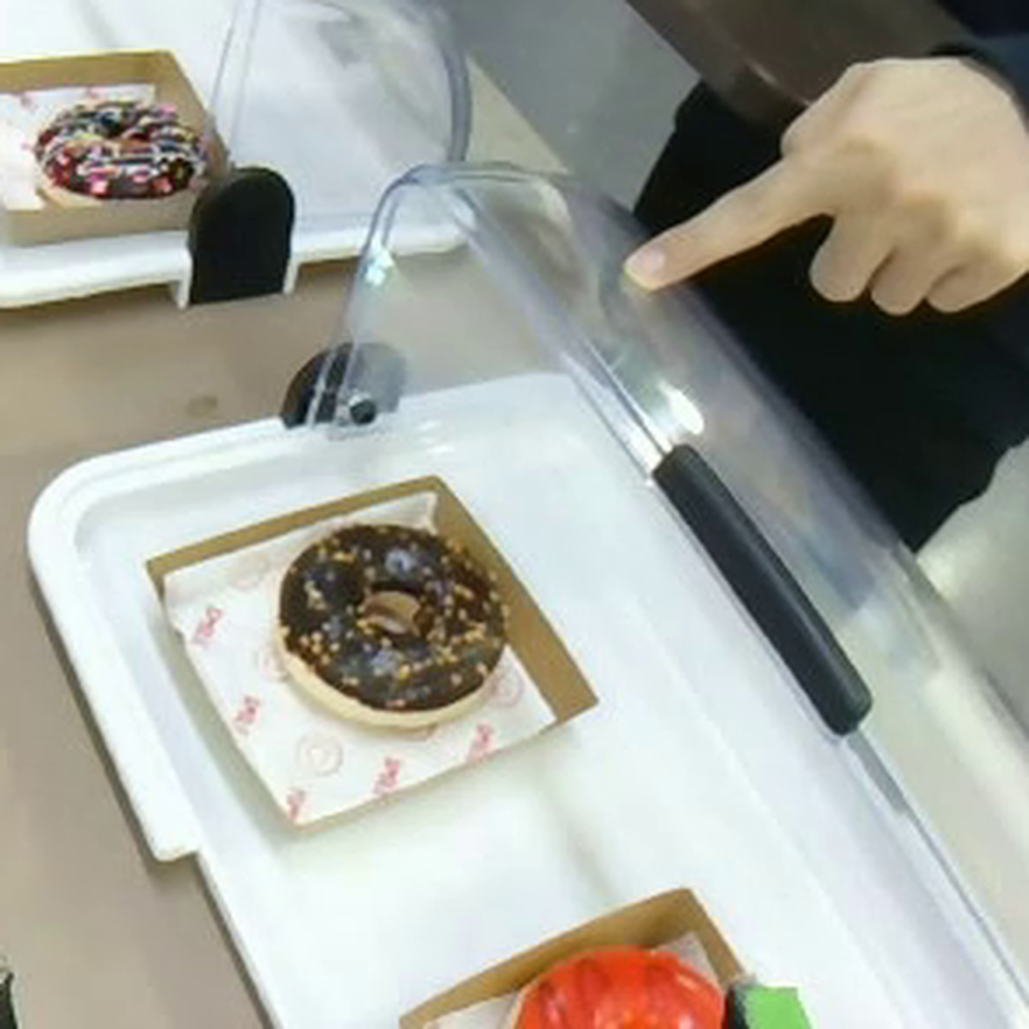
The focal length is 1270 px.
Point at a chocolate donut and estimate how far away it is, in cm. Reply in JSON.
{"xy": [393, 621], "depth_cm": 50.6}
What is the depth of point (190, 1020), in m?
0.434
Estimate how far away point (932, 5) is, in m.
0.559
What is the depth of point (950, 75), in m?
0.355
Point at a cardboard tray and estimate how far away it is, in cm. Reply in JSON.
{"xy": [152, 68], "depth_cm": 68.9}
